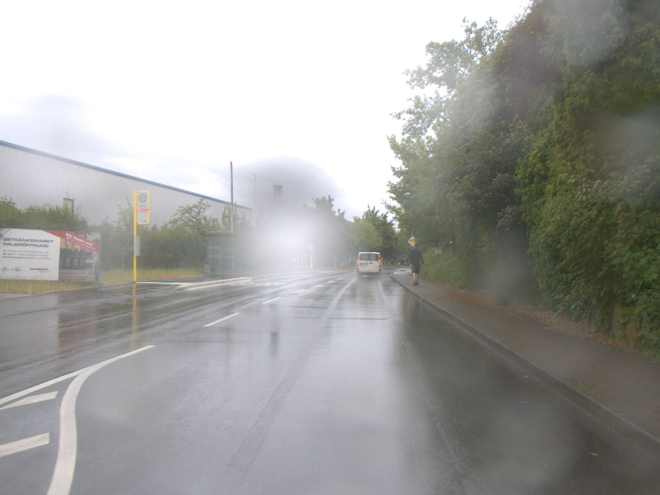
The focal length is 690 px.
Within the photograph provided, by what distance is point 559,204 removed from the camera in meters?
10.7

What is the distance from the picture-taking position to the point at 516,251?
16953 mm

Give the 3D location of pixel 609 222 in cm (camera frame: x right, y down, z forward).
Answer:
(415, -36, 1004)

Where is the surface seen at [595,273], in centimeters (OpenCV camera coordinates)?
(441, 41, 1126)

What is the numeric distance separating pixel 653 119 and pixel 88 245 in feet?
70.0

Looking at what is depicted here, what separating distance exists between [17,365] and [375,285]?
94.3ft

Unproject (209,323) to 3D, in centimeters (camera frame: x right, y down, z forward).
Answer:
(-243, 146, 1412)

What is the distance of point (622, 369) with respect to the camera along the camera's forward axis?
795 centimetres

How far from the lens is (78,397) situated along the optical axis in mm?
7053

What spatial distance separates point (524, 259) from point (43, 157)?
85.1 ft

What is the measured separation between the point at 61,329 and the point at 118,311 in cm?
897

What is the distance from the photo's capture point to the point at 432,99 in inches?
1391

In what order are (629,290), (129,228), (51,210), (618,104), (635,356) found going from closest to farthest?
(635,356) → (629,290) → (618,104) → (51,210) → (129,228)

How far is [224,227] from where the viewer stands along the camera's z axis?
51.8 m

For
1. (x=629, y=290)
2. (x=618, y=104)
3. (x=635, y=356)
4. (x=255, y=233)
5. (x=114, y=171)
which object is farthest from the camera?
(x=255, y=233)

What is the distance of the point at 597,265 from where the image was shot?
10838 mm

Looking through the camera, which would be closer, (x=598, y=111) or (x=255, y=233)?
(x=598, y=111)

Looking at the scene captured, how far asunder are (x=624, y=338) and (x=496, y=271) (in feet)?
31.7

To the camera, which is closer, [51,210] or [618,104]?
[618,104]

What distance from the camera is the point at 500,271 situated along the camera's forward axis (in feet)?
63.0

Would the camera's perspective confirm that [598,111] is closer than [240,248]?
Yes

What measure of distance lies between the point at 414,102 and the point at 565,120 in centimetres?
2553

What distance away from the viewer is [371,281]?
49818 mm
